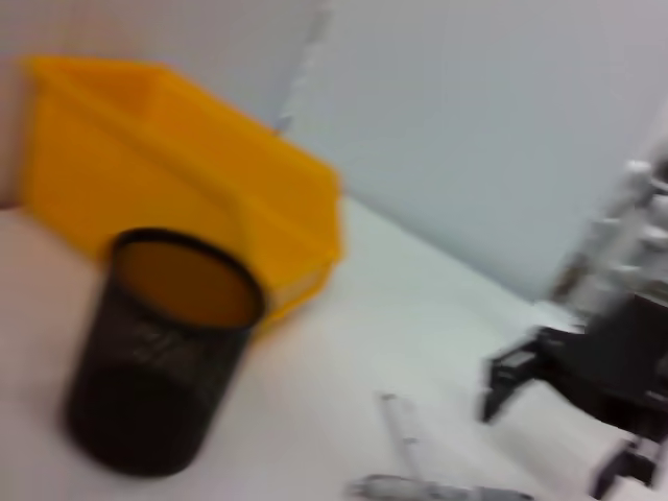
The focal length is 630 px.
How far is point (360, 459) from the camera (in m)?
0.415
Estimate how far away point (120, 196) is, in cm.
43.9
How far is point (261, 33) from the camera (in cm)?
72.3
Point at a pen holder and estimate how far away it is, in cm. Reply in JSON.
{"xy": [162, 350], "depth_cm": 29.3}
